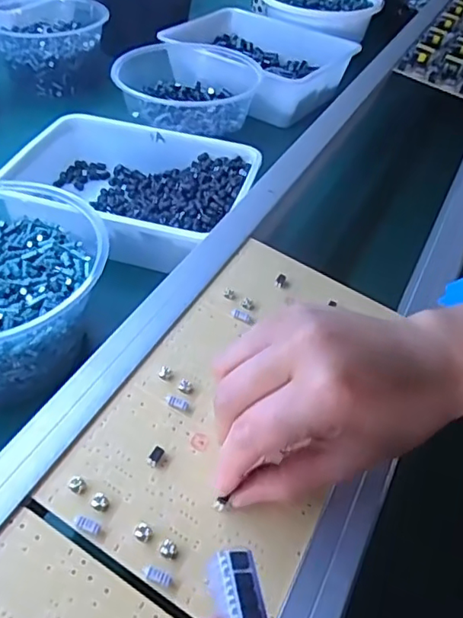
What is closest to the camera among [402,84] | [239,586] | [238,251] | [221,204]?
[239,586]

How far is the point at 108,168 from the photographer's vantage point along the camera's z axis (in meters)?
0.539

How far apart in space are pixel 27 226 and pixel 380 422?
0.273 meters

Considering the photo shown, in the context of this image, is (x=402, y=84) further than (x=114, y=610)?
Yes

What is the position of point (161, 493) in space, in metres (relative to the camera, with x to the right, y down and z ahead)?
(-0.031, 0.079, 0.260)

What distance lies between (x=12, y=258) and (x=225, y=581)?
10.47 inches

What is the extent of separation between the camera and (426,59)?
600 millimetres

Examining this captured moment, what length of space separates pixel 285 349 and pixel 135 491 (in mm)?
93

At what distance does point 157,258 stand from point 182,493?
0.719 feet

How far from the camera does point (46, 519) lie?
9.64 inches

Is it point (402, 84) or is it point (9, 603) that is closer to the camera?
point (9, 603)

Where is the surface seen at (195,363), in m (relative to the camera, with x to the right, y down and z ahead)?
(-0.019, 0.028, 0.305)

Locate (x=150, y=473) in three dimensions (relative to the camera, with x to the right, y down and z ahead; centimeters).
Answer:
(-3.7, 7.2, 26.5)

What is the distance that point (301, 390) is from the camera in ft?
0.733

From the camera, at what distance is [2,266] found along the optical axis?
36.5 centimetres

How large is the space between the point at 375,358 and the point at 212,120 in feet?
1.249

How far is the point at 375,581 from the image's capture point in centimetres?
34.5

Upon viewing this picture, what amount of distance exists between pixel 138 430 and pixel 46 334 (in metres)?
0.092

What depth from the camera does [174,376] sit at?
0.298m

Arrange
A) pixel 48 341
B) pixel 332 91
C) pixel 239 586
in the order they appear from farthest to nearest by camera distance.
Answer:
pixel 332 91
pixel 48 341
pixel 239 586

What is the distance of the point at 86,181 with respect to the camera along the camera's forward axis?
528 mm

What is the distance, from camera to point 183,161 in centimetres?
52.1
